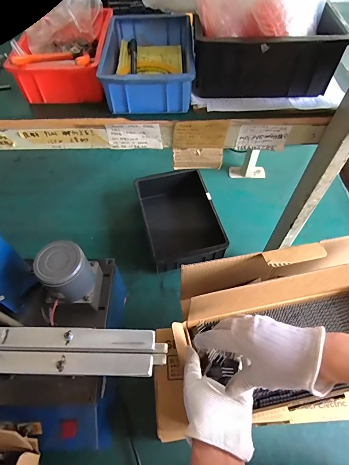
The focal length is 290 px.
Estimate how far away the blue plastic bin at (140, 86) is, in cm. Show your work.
Endpoints: (145, 14), (145, 114)
Actual span ≈ 15.6 cm
Span in pixels = 114 − 14 = 100 px
Distance = focal length × actual span ÷ span in pixels = 290 × 15.6 ÷ 100 = 45.2 cm
